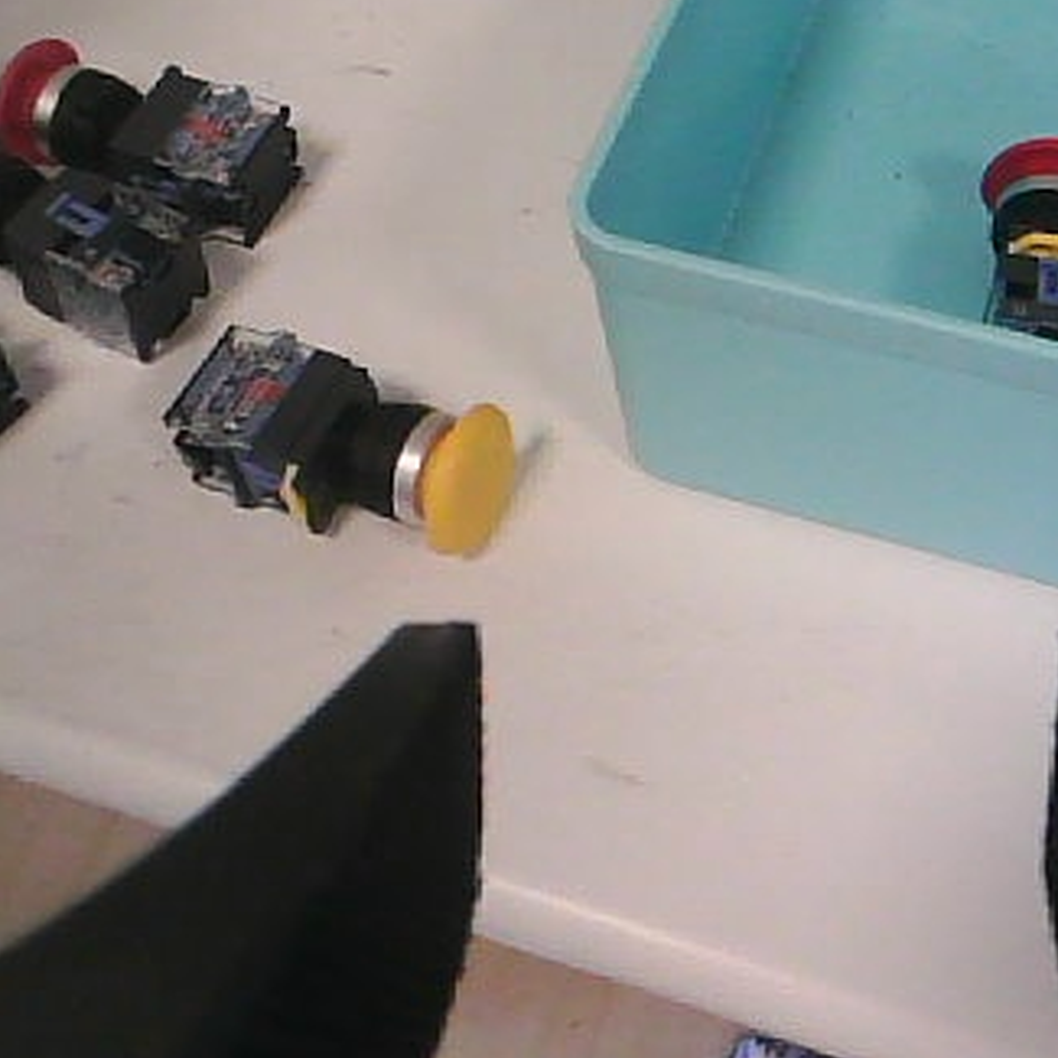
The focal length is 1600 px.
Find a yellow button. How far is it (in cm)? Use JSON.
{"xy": [467, 480], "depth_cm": 39.2}
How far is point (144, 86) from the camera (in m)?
0.502
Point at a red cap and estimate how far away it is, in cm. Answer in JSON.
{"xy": [1053, 154], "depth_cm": 44.0}
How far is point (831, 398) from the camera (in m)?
0.364
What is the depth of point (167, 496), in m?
0.415
